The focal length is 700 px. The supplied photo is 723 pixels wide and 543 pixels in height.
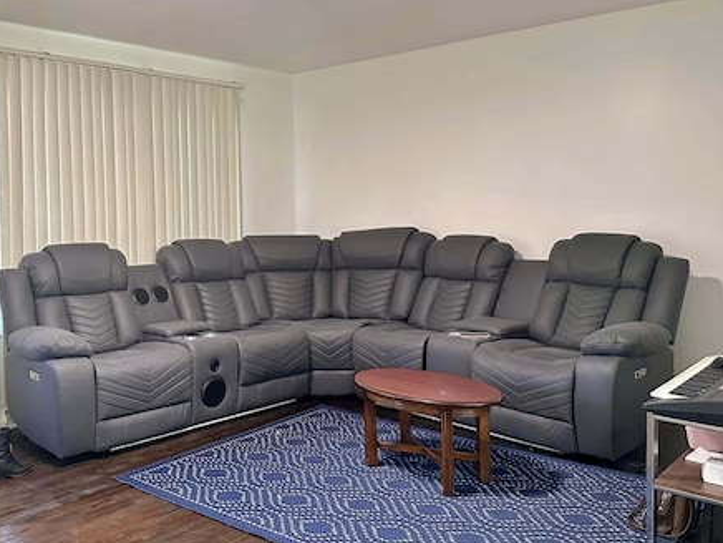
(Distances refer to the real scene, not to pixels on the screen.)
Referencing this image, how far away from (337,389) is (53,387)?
6.15ft

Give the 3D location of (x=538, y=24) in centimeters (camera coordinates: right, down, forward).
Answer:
(113, -159, 451)

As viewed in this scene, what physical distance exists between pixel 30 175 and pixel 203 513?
7.92 feet

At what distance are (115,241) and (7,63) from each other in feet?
4.27

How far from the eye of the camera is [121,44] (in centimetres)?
455

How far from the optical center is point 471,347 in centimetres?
401

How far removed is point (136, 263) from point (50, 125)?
1.09m

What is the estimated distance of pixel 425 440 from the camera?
387cm

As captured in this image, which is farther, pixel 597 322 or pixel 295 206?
pixel 295 206

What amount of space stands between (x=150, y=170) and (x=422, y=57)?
217 cm

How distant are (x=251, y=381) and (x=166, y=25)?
2240mm

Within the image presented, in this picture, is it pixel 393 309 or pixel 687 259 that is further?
pixel 393 309

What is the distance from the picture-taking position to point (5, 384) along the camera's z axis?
3.93m

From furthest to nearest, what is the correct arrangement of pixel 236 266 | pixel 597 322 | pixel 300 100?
1. pixel 300 100
2. pixel 236 266
3. pixel 597 322

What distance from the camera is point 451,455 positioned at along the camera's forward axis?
318 cm

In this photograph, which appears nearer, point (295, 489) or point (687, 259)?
point (295, 489)

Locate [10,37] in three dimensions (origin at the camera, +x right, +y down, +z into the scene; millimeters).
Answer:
(-2121, -1415, 3985)

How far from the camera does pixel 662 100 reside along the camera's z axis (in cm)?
420

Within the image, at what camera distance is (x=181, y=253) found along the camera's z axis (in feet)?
15.6

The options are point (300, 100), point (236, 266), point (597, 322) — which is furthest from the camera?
point (300, 100)

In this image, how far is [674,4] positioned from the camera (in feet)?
13.4

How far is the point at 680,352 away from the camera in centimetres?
428

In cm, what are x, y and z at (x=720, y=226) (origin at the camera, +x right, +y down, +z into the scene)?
(200, -26, 408)
